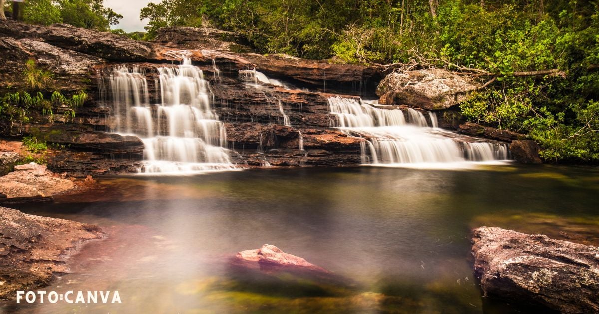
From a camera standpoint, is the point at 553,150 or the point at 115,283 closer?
the point at 115,283

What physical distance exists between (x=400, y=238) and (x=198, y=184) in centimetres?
654

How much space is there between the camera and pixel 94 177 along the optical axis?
10.4 metres

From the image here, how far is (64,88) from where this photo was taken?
12219 millimetres

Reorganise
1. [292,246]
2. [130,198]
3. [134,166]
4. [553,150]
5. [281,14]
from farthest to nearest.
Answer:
1. [281,14]
2. [553,150]
3. [134,166]
4. [130,198]
5. [292,246]

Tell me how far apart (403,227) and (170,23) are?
4487cm

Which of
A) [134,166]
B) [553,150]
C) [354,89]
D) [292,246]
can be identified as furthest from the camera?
[354,89]

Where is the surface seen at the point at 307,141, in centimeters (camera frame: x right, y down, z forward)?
(34, -68, 1409)

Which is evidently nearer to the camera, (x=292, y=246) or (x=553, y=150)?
(x=292, y=246)

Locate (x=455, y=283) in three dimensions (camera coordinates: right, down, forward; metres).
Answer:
(2.19, 1.78, 4.54)

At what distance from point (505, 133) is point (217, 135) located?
14224 mm

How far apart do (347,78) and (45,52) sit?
50.1 feet

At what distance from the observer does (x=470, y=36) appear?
18.7m

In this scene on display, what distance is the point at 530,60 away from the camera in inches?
627

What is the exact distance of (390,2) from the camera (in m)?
26.3

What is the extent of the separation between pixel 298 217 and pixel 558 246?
4.73m

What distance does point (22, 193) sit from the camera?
7.43 meters

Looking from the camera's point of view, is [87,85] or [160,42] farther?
[160,42]

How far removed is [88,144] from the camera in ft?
36.9

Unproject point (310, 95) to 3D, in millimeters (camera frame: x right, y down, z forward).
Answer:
(571, -3132, 16438)

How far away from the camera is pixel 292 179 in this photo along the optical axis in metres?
11.3

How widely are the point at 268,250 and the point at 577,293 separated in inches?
151

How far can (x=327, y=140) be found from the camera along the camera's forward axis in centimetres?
1416
